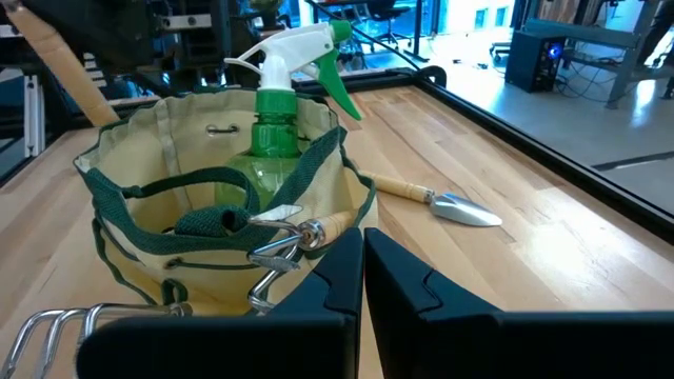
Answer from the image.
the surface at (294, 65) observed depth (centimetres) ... 25.3
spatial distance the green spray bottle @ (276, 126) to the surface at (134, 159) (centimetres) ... 10.9
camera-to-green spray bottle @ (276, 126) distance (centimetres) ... 25.2
